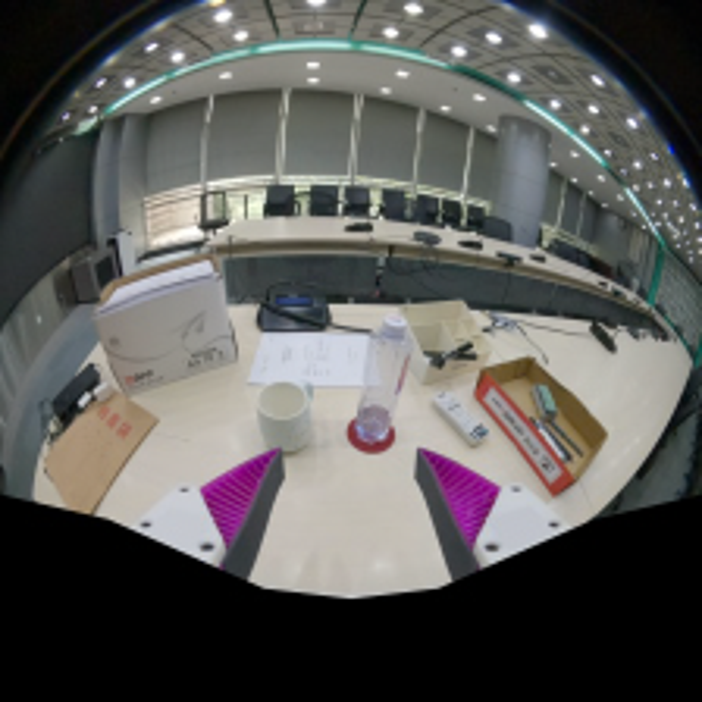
Q1. In the real world, how long is the white cup?
A1. Somewhere around 4.3 inches.

Q2. How far from the camera would you say the white cup is?
A2. Estimated at 15.4 inches.

